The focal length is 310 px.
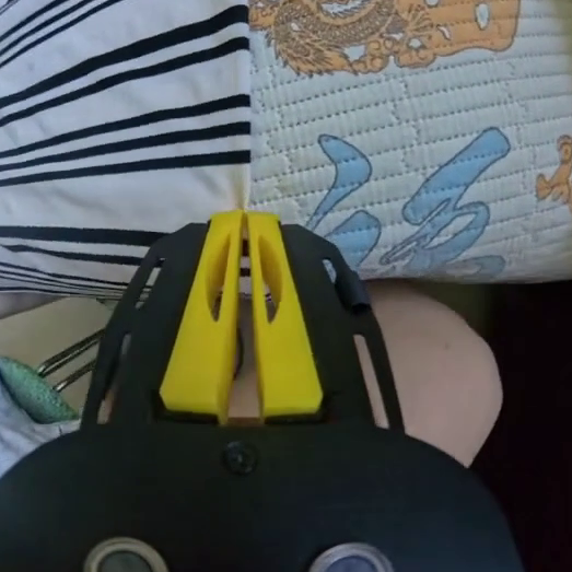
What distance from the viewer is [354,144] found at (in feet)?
0.56

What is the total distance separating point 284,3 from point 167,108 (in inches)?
4.56

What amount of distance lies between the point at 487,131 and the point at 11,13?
53.0 centimetres

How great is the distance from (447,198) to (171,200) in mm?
192

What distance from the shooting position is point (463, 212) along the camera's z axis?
176 millimetres

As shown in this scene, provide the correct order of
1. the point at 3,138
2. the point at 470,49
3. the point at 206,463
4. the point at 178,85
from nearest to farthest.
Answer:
the point at 206,463 < the point at 470,49 < the point at 178,85 < the point at 3,138

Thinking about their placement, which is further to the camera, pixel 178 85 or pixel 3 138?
pixel 3 138

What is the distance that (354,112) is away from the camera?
166mm

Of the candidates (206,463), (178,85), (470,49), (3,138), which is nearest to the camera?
(206,463)

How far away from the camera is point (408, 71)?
0.500ft

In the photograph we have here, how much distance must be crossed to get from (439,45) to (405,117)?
5.7 cm

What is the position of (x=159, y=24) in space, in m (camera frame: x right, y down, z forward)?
(-0.097, -0.203, 0.168)

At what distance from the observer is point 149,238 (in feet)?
0.74

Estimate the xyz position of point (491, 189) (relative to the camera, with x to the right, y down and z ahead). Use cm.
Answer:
(13.4, -5.4, 16.7)

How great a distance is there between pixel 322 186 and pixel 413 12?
0.14 meters

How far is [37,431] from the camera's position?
0.27 m

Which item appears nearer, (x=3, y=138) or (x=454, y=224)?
(x=454, y=224)

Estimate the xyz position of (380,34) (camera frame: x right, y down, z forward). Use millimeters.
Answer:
(66, -154, 147)

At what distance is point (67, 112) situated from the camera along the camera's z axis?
0.20 metres

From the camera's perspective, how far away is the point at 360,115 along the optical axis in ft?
0.54

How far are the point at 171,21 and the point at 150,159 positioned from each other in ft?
0.38

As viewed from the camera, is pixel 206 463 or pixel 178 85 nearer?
pixel 206 463

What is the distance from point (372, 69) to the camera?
0.512 ft
